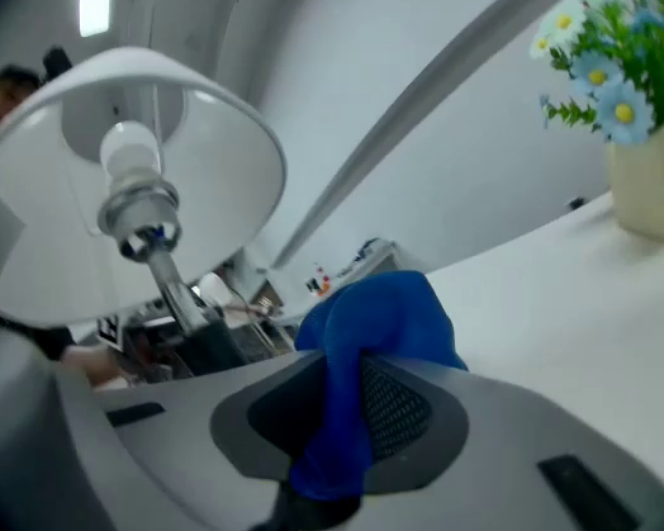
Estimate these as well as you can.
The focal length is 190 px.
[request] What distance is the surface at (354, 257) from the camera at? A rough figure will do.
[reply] 2.1 m
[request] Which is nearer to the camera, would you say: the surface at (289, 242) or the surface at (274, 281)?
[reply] the surface at (289, 242)
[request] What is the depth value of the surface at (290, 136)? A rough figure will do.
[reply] 1.7 m
